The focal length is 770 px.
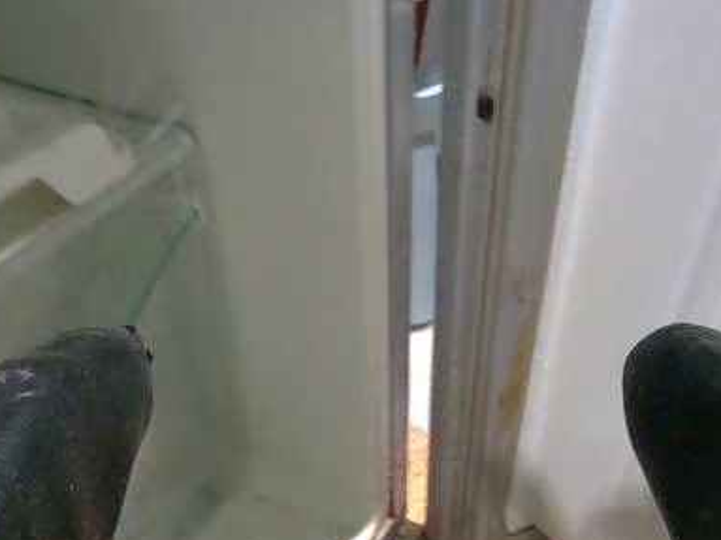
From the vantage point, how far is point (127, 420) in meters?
0.09

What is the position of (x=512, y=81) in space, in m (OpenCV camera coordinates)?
(0.047, -0.058, 0.243)

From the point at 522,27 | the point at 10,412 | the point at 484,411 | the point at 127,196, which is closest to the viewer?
the point at 10,412

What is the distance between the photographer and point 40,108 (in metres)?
0.27

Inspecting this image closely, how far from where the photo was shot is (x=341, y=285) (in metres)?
0.32

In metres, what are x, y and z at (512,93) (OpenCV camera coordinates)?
(0.047, -0.055, 0.245)

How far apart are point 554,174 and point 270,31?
106 millimetres

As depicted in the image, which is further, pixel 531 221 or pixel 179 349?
pixel 179 349

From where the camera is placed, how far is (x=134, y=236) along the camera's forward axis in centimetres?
29.7

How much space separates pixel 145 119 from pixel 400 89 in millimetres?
106

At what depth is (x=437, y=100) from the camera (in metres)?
0.26

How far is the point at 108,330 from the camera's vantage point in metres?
0.10

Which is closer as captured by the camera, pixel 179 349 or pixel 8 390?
pixel 8 390

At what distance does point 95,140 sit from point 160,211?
4.6cm

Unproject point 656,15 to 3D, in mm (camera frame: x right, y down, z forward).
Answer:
(79, -68, 211)

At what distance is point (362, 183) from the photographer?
0.28 meters

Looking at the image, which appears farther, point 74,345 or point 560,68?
point 560,68

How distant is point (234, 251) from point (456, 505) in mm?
179

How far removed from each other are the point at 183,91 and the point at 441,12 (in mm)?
107

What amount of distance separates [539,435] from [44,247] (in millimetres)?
221

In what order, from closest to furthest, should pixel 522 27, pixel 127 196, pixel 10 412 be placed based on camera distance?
pixel 10 412 < pixel 522 27 < pixel 127 196

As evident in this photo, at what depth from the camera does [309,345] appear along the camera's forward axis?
0.35 meters

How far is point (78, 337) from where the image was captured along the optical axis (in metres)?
0.09
